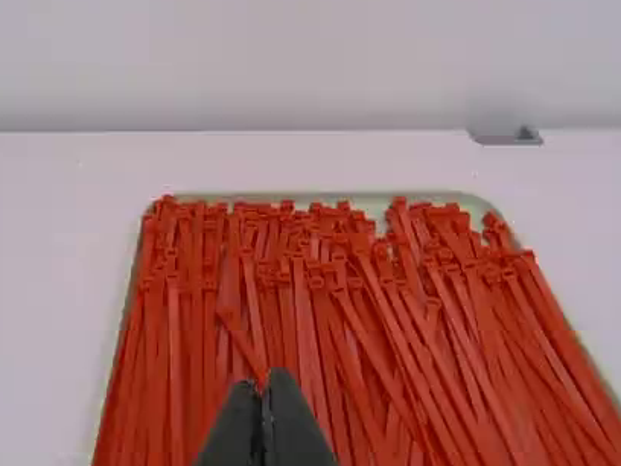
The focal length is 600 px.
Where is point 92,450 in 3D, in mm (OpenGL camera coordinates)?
(-102, -101, -275)

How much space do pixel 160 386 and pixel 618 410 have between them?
0.234 meters

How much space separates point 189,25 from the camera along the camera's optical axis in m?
0.511

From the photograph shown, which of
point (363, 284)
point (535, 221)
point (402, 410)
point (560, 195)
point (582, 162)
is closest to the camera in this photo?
point (402, 410)

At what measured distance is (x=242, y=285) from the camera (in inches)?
14.55

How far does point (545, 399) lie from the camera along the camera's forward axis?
0.319 metres

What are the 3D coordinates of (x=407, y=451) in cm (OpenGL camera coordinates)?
(4.4, -10.1, -28.8)

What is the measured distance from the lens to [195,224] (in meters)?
0.410

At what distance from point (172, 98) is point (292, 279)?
269 mm

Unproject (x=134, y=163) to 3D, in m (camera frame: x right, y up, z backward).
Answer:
(-0.149, 0.058, -0.489)

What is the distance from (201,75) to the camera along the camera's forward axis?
0.539m

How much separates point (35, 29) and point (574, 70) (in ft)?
1.654

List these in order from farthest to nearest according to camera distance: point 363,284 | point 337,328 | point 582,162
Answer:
point 582,162 → point 363,284 → point 337,328

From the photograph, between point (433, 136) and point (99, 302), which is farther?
point (433, 136)

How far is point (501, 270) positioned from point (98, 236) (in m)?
0.271

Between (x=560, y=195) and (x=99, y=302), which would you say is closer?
(x=99, y=302)

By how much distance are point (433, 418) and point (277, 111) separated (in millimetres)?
352

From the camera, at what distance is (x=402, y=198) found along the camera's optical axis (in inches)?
17.90

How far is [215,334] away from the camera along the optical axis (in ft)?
1.096

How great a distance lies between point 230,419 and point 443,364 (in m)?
0.262

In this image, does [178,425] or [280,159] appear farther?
[280,159]

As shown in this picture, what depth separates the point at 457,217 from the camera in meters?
0.449

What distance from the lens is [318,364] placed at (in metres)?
0.319
